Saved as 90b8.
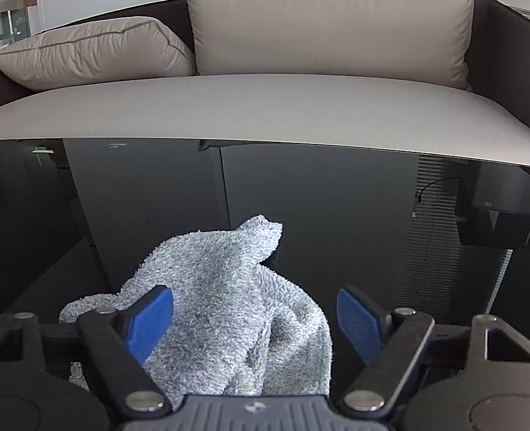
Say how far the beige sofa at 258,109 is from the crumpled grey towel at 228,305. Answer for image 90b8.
63.2 cm

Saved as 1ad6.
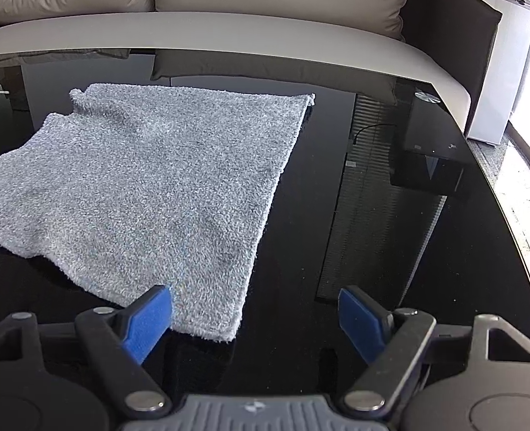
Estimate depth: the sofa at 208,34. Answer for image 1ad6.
83.8 cm

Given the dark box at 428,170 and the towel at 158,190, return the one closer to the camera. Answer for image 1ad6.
The towel

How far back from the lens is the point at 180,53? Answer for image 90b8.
124.3 cm

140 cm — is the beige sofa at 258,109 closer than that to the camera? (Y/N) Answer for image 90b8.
Y

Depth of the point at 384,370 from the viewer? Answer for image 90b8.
6.8 cm

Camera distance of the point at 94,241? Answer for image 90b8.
31.3 cm

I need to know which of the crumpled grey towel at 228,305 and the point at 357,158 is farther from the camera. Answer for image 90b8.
The point at 357,158

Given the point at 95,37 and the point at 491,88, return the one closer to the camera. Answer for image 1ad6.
The point at 95,37

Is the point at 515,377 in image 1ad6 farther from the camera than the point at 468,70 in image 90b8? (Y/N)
N

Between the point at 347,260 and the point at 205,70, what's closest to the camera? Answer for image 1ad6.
The point at 347,260

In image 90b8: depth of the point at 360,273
25.6 cm

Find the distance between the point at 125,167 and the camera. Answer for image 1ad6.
27.3 cm

